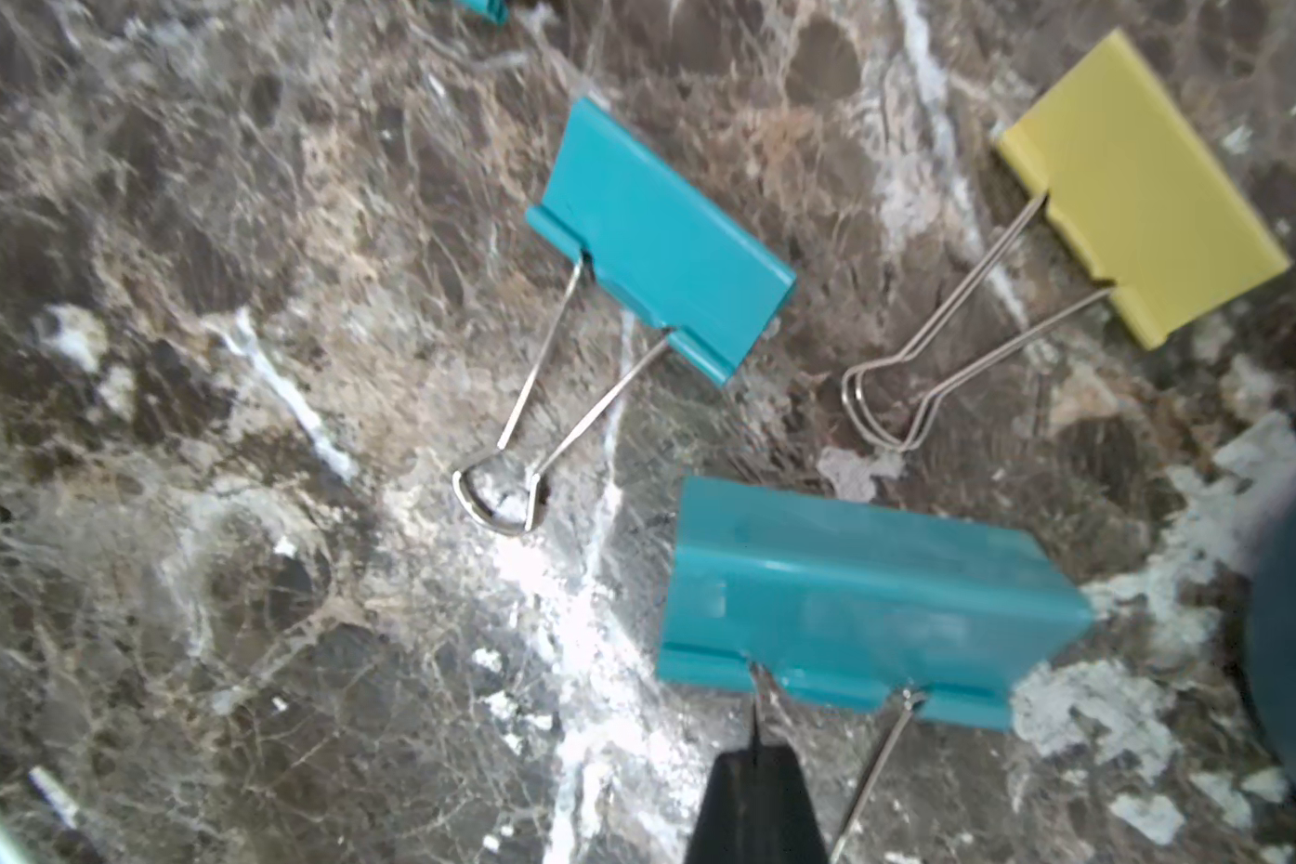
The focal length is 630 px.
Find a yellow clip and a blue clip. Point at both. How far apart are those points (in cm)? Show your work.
Yellow clip: pixel (1149, 212), depth: about 11.9 cm
Blue clip: pixel (622, 216), depth: about 12.0 cm
Offset across the image: about 10.0 cm
Depth offset = 12.0 - 11.9 = 0.1 cm
Total distance = sqrt(offset across the image^2 + depth offset^2) = sqrt(10.0^2 + 0.1^2) = 10.0 cm
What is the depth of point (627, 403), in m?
0.136
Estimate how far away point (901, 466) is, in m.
0.134
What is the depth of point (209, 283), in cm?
13.7
